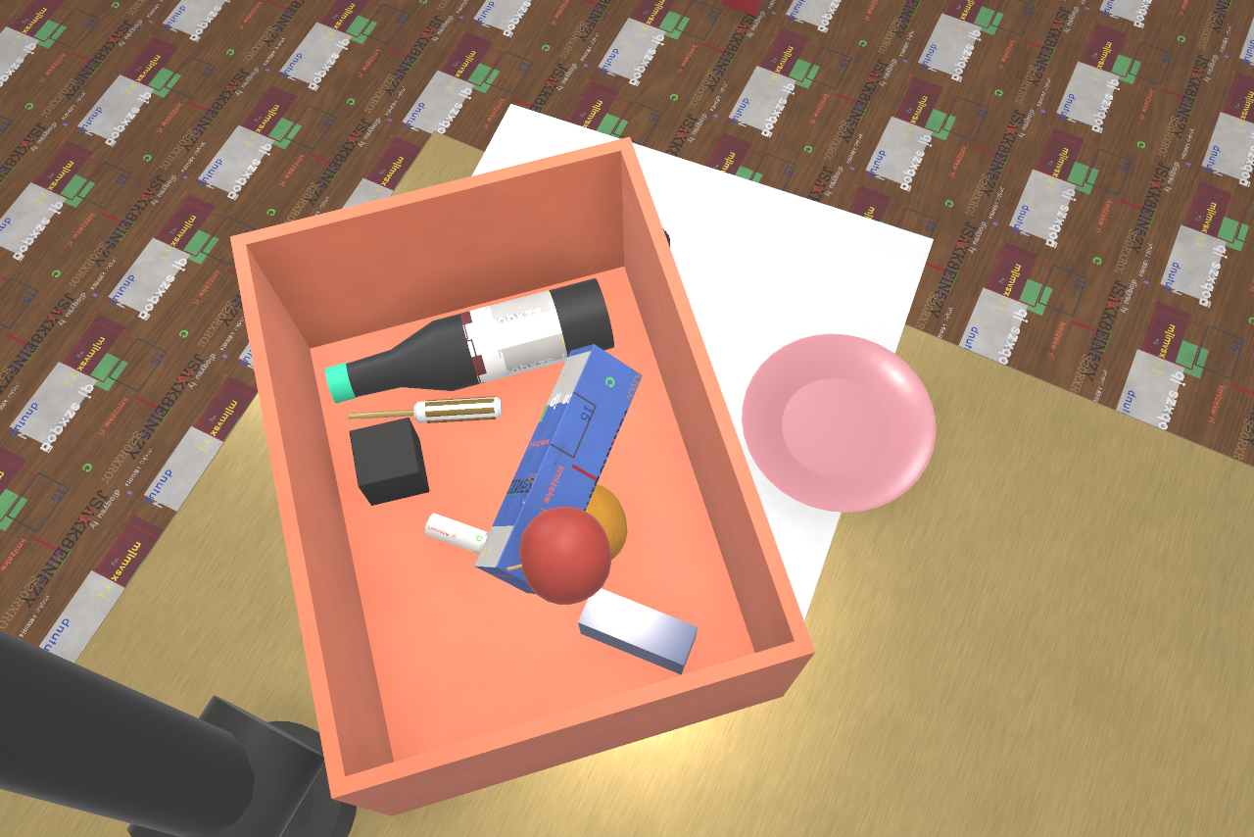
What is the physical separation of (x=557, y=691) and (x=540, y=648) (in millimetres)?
35

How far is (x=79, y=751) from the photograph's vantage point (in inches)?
20.98

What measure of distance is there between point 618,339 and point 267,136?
58.14 inches

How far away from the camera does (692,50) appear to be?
2.236 meters

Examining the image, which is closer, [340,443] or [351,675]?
[351,675]

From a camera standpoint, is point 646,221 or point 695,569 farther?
point 695,569

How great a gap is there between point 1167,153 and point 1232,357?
43.4 centimetres

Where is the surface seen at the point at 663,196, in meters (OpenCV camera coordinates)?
(0.033, -0.202, 1.012)

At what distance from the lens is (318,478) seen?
831mm

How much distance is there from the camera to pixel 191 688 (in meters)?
0.846

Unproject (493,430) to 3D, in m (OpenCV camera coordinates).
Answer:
(-0.111, 0.010, 0.921)

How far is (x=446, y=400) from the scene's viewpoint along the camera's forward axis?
36.08 inches

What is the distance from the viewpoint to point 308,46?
7.388 feet

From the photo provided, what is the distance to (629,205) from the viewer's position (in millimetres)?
858

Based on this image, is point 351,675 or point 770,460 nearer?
point 351,675

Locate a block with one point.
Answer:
[389, 462]

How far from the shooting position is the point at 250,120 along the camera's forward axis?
218.3 centimetres

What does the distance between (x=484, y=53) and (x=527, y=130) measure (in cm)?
129.9

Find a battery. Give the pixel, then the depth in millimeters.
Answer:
[456,532], 869 millimeters
